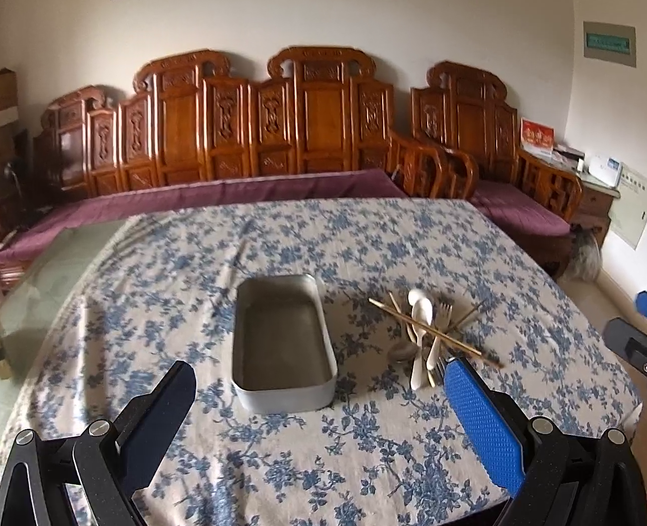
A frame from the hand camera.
Input: camera to the surface at (286, 181) distance pls
Give it in m.
Output: 1.35
Input: distance from camera to the surface at (145, 365)? Give it in m.
Output: 0.38
Input: Estimate depth: the surface at (302, 180). Give it in m.
Output: 1.35
Input: In terms of distance to the camera, which is greater: the surface at (332, 107) or the surface at (400, 286)?
Output: surface at (332, 107)
Input: distance from camera to the surface at (378, 157)? Give it in m.
Output: 1.46
Input: Looking at this photo, what's the depth of the surface at (543, 188)? Give it in m.
Output: 1.29
